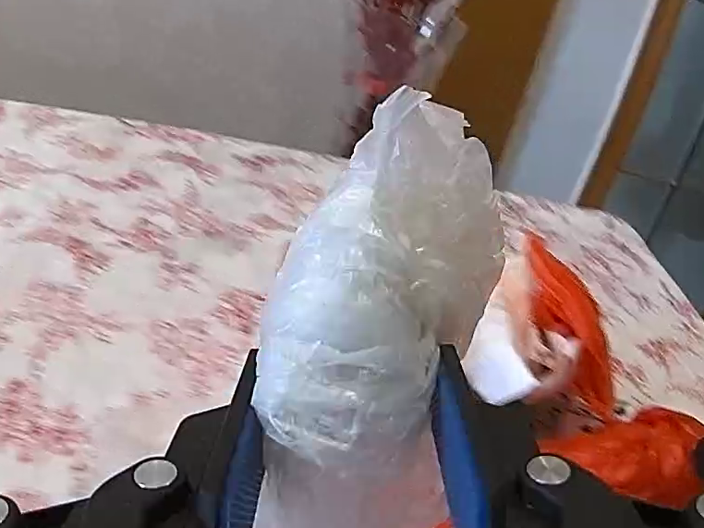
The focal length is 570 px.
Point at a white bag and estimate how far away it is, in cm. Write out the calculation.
Pixel: (390, 274)
Edge pixels: (263, 315), (436, 355)
Size in the image = sqrt((436 - 263)^2 + (355 - 315)^2) = 178 px
True size ≈ 3.6 cm
Depth = focal length * true size / size in the image = 570 * 3.6 / 178 = 11.5 cm
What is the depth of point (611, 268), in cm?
50.0
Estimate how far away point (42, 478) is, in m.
0.199
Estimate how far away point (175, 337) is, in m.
0.295
